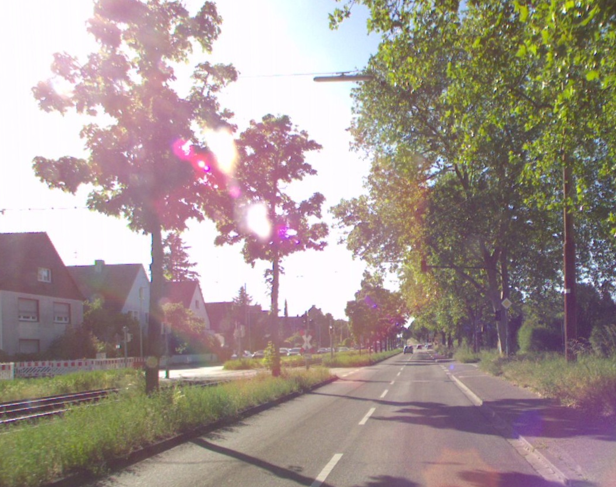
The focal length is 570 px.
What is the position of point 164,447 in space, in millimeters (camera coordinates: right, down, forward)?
(-2150, 3085, 8801)

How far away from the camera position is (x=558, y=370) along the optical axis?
12727mm

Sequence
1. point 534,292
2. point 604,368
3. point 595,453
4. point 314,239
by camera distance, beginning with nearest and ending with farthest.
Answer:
point 595,453 < point 604,368 < point 314,239 < point 534,292

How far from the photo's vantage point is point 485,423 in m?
9.97

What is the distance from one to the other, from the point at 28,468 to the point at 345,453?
12.2 ft

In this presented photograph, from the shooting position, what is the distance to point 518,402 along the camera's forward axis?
12140mm

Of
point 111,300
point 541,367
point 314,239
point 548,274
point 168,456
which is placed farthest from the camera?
point 111,300

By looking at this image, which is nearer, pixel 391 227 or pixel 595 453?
pixel 595 453

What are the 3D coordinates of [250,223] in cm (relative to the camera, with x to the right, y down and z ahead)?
(-177, -58, 2005)

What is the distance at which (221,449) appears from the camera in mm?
8454

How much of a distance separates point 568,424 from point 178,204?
9.19 meters

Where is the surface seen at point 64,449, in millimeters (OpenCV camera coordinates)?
(-2826, 2441, 7041)

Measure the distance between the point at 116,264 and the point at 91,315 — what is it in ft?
31.4

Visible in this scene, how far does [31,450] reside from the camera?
696 centimetres

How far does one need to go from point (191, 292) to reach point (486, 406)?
70971 millimetres

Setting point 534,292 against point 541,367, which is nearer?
point 541,367

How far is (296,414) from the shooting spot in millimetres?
12410

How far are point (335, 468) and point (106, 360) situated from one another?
39577mm

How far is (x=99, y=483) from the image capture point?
667 centimetres

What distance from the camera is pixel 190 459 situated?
796 cm

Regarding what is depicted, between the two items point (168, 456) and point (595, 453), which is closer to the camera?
point (595, 453)

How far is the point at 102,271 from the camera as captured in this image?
219 ft

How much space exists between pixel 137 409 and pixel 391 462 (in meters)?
4.45
